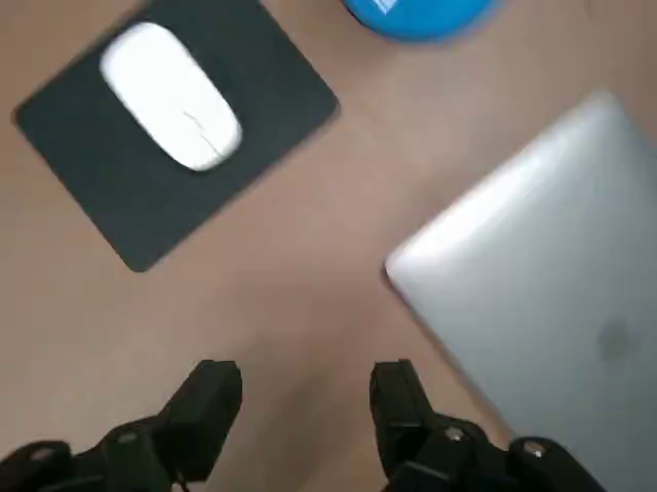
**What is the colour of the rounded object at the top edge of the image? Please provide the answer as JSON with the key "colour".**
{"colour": "blue"}

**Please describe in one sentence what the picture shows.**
Two black gripper fingers reach over a brownish surface on which lie a white computer mouse on a dark mouse pad, a silver laptop and a partly visible blue object.

**depth from camera for the white mouse at <172, 93>
A rough figure will do.**
11 inches.

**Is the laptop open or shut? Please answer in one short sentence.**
The laptop is shut.

**Along the viewing direction, how far away is the point at <409, 238>? A rough figure will do.**
12 inches.

